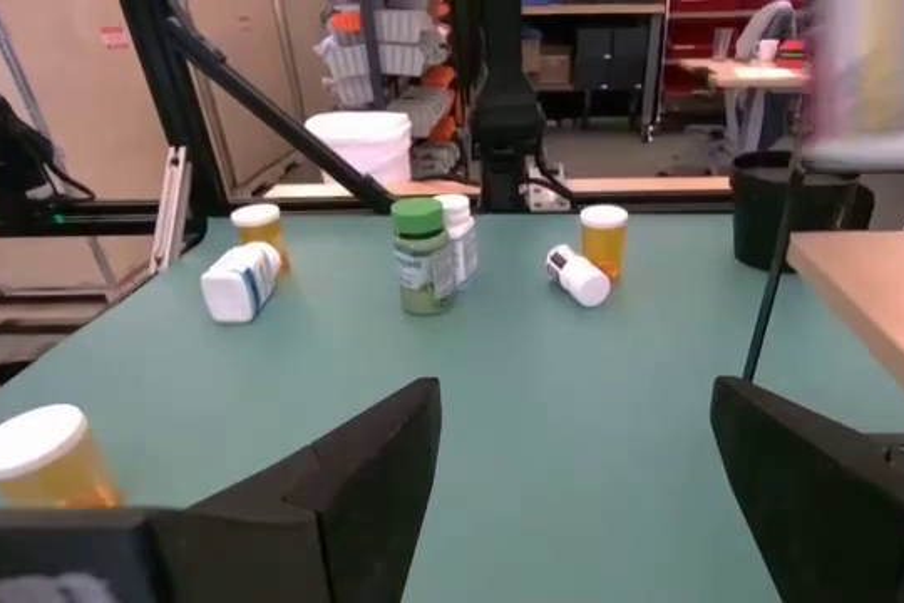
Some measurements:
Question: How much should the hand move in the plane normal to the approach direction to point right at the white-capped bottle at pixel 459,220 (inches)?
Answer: Left by 2.8 inches, down by 1.9 inches

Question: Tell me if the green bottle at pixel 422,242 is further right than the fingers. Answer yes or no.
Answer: No

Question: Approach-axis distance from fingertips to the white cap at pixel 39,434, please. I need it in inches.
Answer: 5.2 inches

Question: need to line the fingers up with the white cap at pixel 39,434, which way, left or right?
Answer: Left

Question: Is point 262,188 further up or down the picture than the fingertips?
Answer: Up

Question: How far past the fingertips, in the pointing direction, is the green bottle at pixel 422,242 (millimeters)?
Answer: 348 millimeters

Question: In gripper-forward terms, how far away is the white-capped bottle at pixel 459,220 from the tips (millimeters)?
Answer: 397 millimeters

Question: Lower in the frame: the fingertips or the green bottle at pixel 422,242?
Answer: The fingertips

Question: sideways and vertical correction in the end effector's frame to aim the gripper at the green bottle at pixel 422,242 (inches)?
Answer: Left by 3.8 inches, down by 2.2 inches

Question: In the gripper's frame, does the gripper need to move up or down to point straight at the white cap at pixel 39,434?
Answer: Down

